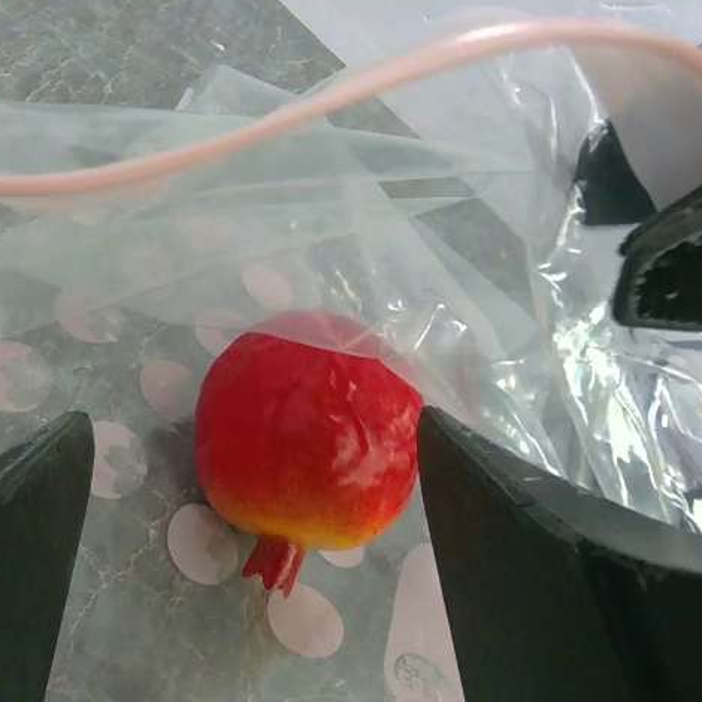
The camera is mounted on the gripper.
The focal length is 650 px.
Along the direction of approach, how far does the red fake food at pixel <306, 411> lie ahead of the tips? About 14 mm
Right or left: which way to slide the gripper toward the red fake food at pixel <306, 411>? Right
